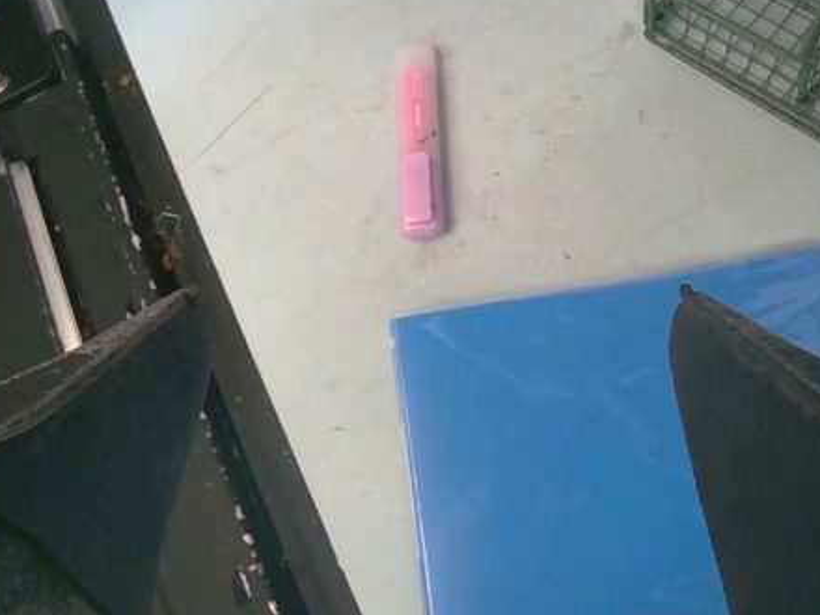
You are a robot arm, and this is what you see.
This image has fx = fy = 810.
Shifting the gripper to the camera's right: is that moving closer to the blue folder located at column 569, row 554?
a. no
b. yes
b
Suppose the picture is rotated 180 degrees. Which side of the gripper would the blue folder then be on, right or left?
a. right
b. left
b
